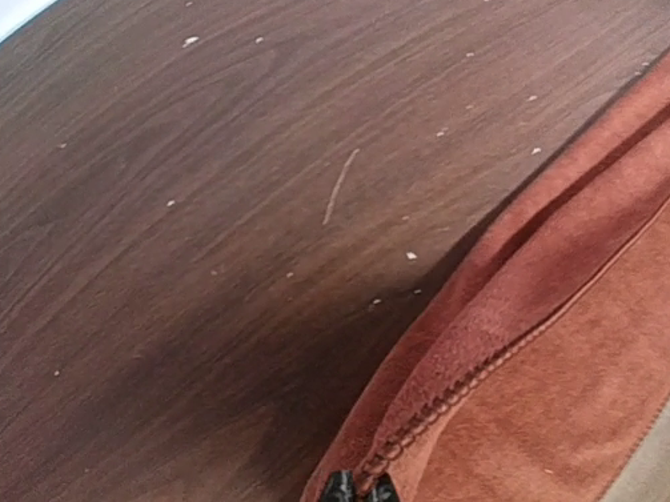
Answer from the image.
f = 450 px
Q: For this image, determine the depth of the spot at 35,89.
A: 30.5 cm.
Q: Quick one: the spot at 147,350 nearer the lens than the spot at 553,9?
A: Yes.
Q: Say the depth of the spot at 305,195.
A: 27.3 cm.
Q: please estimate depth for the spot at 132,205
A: 27.1 cm.
